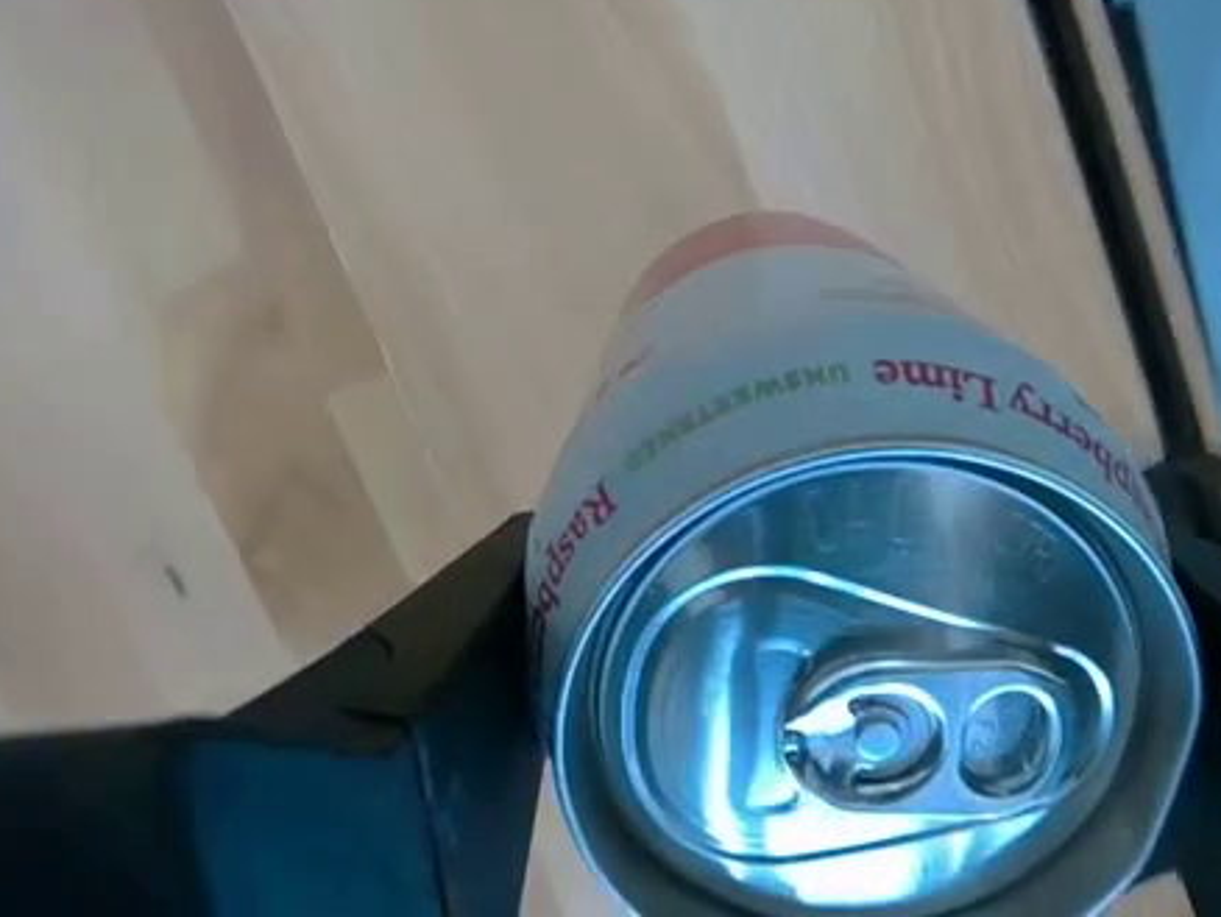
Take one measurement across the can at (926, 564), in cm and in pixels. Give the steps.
Real span: about 5.2 cm
Edges: (525, 564), (1169, 564)
Span in the image = 1169 - 525 = 644 px
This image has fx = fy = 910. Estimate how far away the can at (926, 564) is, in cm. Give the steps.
Distance = focal length * real span / span in the image = 910 * 5.2 / 644 = 7.3 cm
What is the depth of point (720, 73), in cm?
23.6
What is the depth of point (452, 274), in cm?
24.0
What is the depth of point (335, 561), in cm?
29.7
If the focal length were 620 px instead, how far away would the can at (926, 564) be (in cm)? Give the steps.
Distance = focal length * real span / span in the image = 620 * 5.2 / 644 = 5.0 cm
